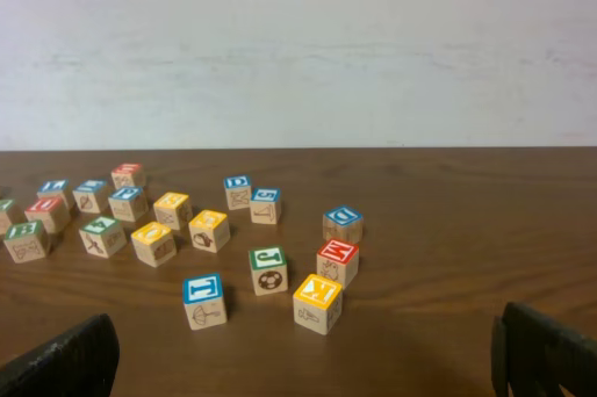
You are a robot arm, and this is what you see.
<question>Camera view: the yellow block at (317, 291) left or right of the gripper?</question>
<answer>right</answer>
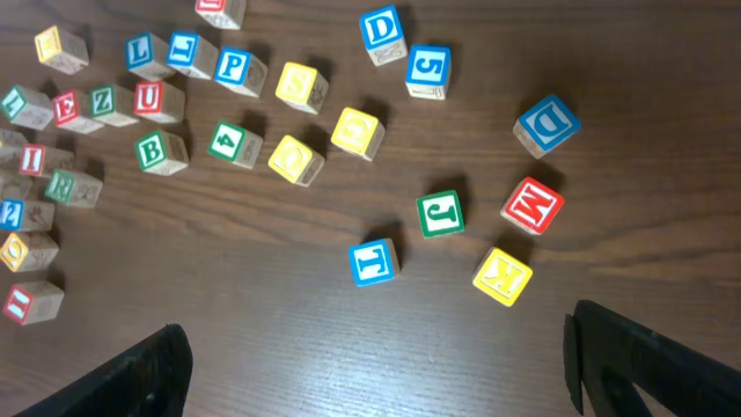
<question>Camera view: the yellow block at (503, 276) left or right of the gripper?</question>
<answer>right</answer>
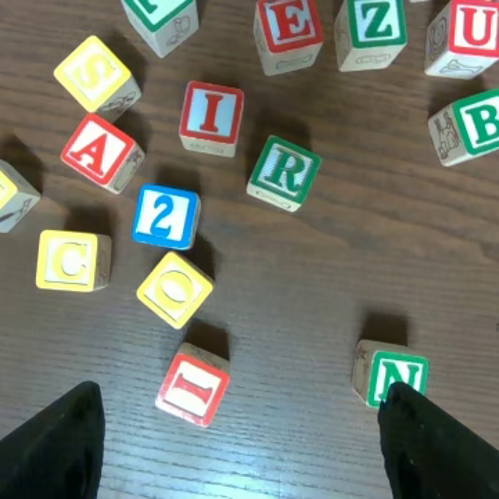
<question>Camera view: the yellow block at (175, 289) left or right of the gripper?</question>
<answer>left</answer>
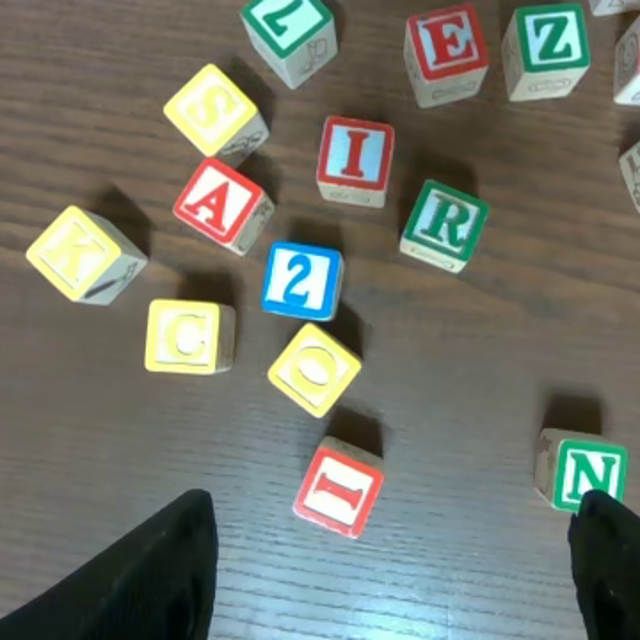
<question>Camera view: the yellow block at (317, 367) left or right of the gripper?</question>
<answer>left</answer>
